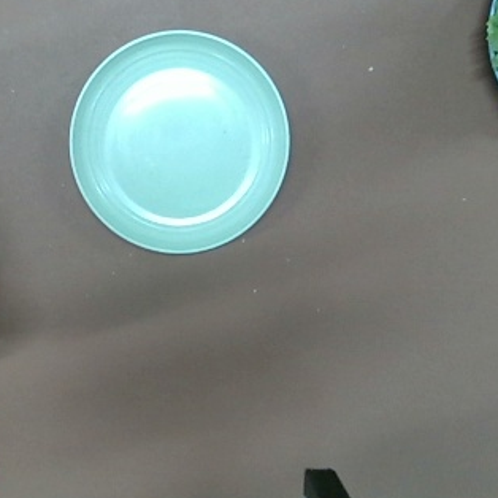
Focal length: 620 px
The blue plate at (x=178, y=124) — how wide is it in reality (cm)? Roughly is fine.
20 centimeters
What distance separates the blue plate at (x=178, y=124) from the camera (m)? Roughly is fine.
0.57 meters
